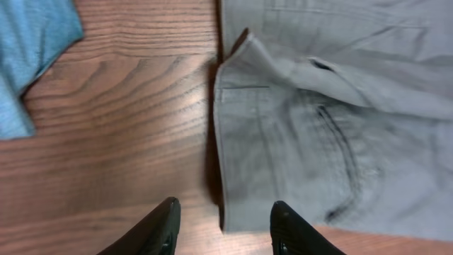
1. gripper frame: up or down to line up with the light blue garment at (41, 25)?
Up
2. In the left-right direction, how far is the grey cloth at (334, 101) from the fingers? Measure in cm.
Right: 10.9 centimetres
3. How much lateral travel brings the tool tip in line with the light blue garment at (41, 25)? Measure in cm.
Left: 13.0 centimetres
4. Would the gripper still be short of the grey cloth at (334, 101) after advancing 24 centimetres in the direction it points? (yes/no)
No
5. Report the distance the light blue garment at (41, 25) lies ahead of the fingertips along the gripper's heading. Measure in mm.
104 millimetres
